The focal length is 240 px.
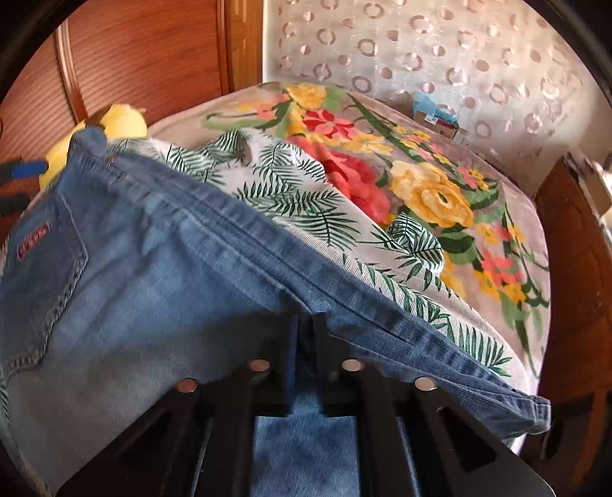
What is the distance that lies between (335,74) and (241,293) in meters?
1.899

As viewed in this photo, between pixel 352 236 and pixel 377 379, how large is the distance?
0.210 meters

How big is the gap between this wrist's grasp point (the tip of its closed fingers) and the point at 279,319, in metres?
0.020

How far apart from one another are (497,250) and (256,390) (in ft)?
2.434

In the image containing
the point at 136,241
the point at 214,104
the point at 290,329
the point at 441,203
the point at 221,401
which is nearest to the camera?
the point at 221,401

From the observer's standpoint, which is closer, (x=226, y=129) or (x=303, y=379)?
(x=303, y=379)

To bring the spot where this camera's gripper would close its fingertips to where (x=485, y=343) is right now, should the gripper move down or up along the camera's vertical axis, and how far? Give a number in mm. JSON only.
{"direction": "down", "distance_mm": 22}

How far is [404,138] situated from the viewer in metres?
0.767

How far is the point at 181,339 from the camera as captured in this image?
10.1 cm

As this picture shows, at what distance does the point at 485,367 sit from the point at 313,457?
4.65 inches

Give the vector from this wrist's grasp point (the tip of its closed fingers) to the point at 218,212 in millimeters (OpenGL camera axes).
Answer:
(-57, 69, -16)

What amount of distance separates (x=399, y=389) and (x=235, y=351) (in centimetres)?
7.6

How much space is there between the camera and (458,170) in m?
0.708

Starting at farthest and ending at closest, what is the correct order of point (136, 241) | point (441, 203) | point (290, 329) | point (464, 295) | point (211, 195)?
point (441, 203)
point (464, 295)
point (211, 195)
point (136, 241)
point (290, 329)

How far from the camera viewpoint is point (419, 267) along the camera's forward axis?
220mm

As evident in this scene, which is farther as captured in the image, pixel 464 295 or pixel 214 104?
pixel 214 104

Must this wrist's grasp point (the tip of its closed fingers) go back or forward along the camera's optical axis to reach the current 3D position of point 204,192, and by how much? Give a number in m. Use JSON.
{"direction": "forward", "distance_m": 0.025}

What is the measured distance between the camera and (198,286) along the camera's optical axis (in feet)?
0.388

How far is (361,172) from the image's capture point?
62.7 centimetres

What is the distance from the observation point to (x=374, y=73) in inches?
47.59

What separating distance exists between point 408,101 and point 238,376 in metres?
1.820

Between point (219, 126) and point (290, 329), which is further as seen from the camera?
point (219, 126)

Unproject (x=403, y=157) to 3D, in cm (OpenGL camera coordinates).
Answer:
(33.7, 35.7, -69.4)

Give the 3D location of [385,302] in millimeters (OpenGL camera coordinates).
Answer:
(45, -23, -125)

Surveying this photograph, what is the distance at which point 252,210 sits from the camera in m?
0.152

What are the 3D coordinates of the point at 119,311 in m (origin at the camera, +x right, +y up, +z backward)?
(-0.099, -0.027, -0.096)

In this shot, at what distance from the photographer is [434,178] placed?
65.1cm
